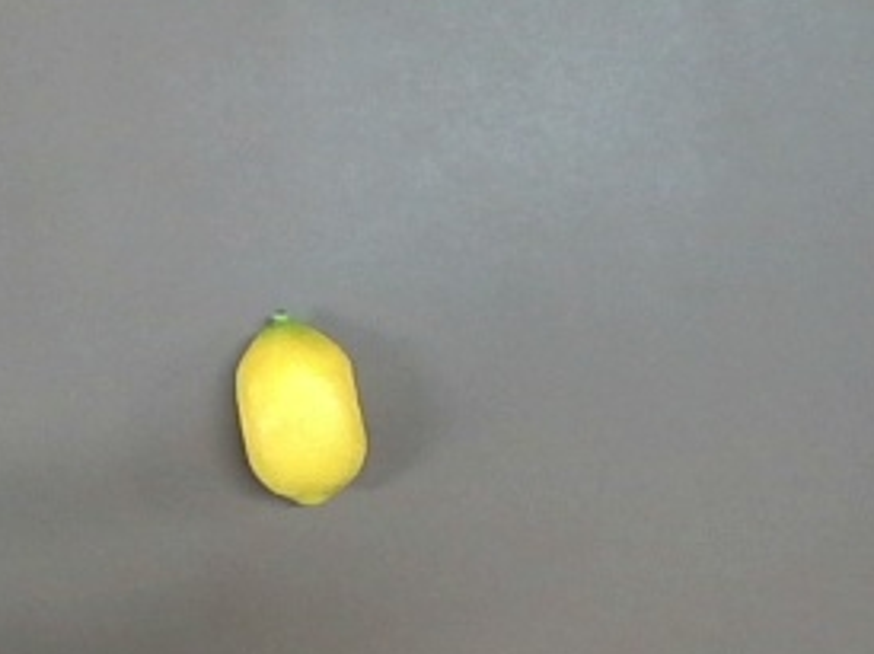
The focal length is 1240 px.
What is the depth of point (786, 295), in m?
0.620
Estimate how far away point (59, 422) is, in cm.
62.7
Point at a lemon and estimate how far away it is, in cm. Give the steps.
Location: (298, 397)
Edges: (278, 314), (319, 501)
Size in the image = sqrt((319 - 278)^2 + (501 - 314)^2) = 191 px
Real size: about 9.1 cm
Distance from the camera = focal length * real size / size in the image = 1240 * 9.1 / 191 = 59.1 cm
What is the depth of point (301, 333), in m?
0.587
